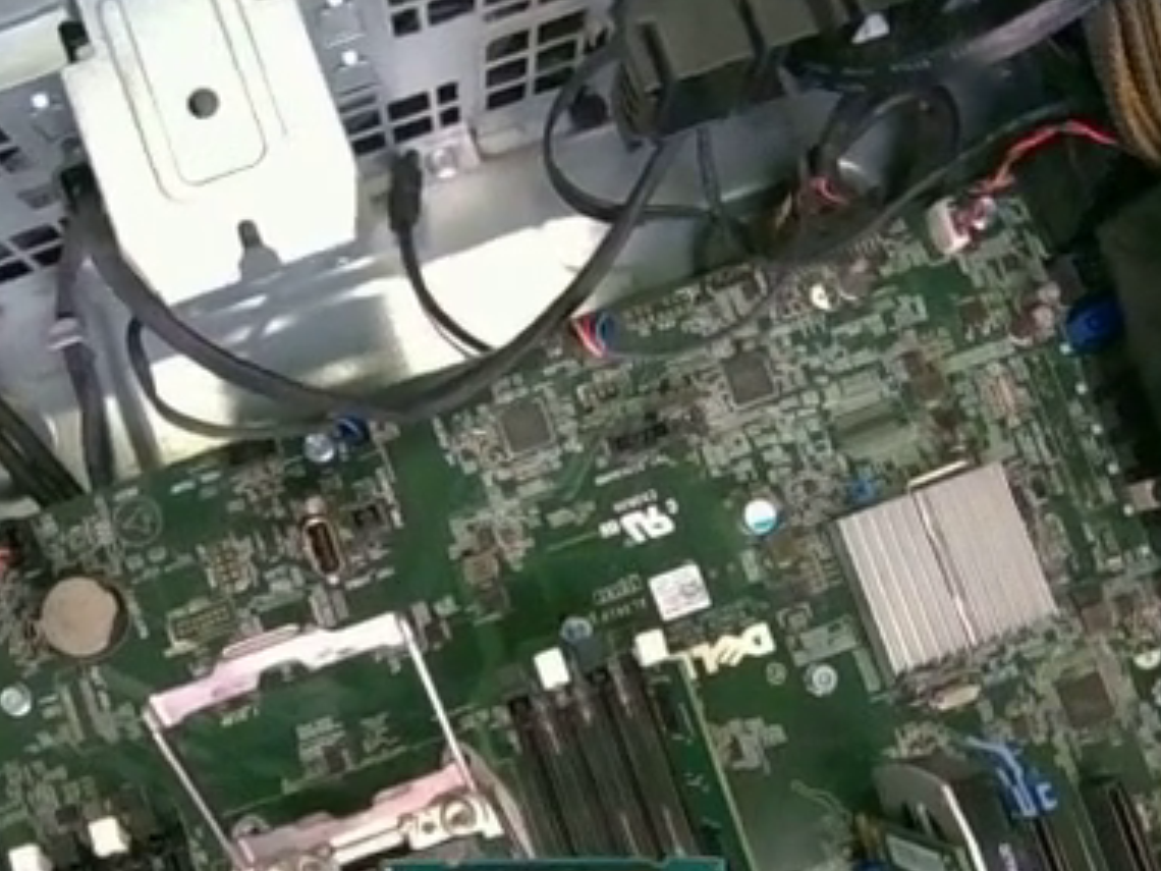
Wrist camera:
1. If this photo were printed mirror-reversed across a two-page spread, which page would the grey heatsink be on, right or left?
Left
2. Sliding the camera sideways to get the grey heatsink out of the shot quickest, which way should it move, left or right?
Left
